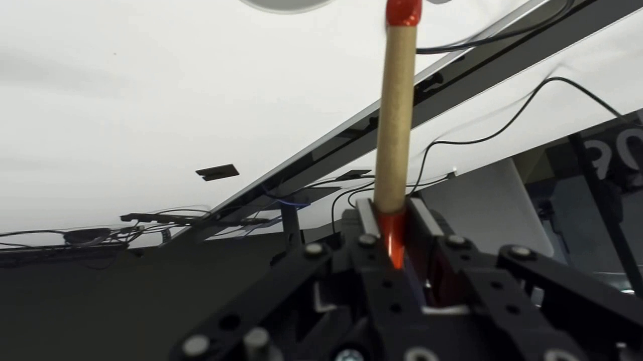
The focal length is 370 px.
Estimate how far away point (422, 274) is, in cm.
14.3
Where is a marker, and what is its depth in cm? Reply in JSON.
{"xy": [395, 126], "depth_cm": 16.0}
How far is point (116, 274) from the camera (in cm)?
136.3
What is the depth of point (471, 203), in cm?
159.0
